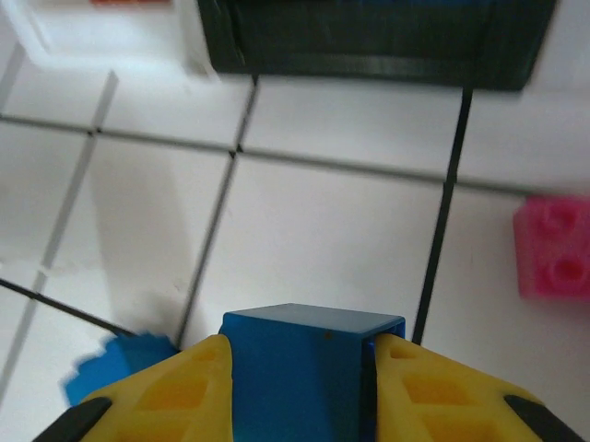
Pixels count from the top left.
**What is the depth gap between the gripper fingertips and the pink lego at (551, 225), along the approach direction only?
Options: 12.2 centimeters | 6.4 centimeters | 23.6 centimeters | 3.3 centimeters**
3.3 centimeters

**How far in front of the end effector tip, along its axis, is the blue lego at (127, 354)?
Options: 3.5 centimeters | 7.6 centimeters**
3.5 centimeters

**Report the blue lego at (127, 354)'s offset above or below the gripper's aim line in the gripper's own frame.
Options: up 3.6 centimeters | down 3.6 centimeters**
down 3.6 centimeters

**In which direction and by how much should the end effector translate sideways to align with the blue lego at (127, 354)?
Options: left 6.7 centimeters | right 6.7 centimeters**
left 6.7 centimeters

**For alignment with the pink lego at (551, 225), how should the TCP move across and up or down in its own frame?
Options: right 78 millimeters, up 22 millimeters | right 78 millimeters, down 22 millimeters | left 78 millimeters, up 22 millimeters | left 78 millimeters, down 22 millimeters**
right 78 millimeters, up 22 millimeters

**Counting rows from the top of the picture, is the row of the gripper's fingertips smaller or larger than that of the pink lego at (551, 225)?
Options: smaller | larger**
larger

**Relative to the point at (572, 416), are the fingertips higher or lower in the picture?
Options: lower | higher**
higher

